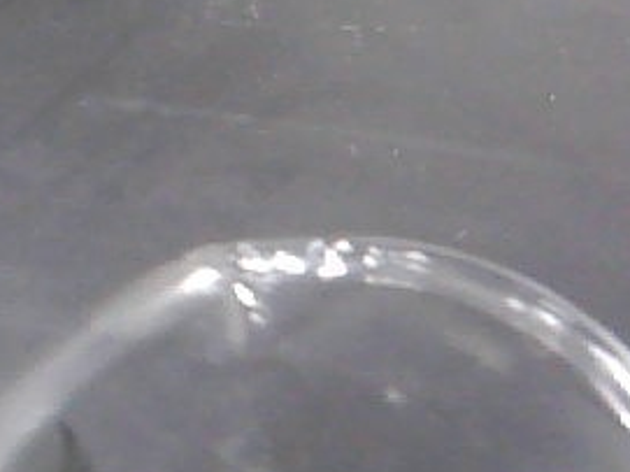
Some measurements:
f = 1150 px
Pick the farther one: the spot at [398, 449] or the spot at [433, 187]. The spot at [433, 187]
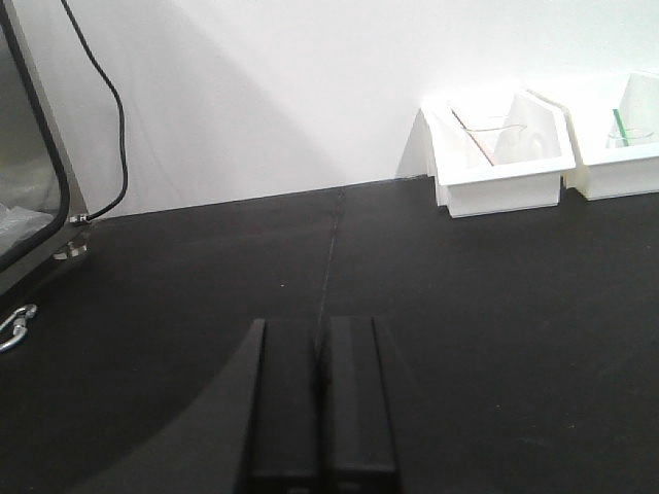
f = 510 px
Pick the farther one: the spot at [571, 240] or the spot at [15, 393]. The spot at [571, 240]
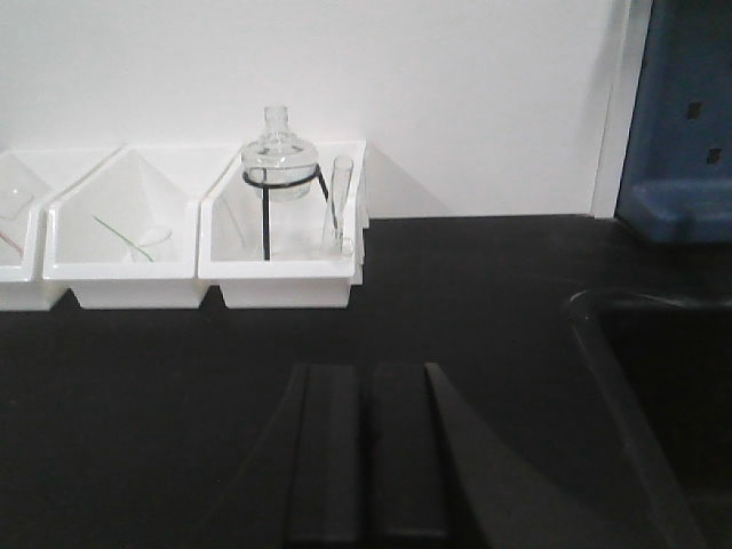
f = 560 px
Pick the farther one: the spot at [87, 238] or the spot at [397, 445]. The spot at [87, 238]
